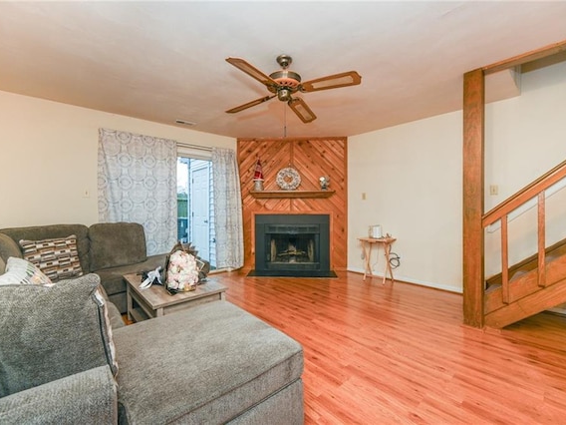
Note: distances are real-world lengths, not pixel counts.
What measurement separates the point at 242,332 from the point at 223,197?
3397 millimetres

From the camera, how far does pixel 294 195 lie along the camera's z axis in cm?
467

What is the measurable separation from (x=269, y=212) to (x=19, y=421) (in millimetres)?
4104

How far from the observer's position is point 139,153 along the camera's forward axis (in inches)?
144

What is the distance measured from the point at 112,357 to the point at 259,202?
3.95m

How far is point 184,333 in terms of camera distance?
53.9 inches

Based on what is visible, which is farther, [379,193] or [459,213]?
[379,193]

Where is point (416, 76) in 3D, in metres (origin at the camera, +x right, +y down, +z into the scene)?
(1.27, -1.30, 2.51)

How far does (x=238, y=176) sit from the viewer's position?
4736 millimetres

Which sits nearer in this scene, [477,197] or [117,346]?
[117,346]

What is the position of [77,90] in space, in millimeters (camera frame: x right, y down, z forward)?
(-2177, -1291, 2740)

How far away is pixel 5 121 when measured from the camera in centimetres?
277

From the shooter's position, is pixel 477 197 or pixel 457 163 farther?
pixel 457 163

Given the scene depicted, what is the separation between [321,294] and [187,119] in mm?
3046

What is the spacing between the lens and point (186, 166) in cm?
459

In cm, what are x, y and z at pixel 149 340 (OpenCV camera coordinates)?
(-67, 64, 131)

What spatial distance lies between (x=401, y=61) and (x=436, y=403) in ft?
8.27

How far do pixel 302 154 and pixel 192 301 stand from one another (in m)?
3.40

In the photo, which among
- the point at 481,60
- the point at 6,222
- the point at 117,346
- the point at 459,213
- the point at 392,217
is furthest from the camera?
the point at 392,217

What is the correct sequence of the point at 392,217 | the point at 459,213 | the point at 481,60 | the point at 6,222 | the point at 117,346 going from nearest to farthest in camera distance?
1. the point at 117,346
2. the point at 481,60
3. the point at 6,222
4. the point at 459,213
5. the point at 392,217

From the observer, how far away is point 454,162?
352cm

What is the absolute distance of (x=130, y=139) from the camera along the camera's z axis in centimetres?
358

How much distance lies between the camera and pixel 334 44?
2003 mm
